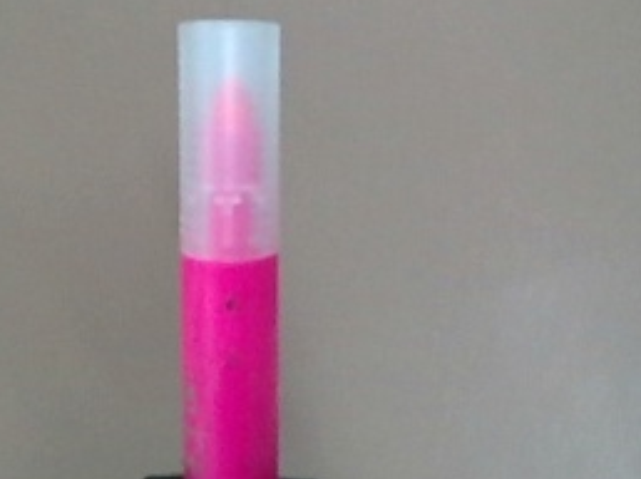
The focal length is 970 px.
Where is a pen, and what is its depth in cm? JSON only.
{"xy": [229, 58], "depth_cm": 14.2}
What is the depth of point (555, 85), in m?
0.400
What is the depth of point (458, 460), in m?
0.434
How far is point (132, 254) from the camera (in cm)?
40.9
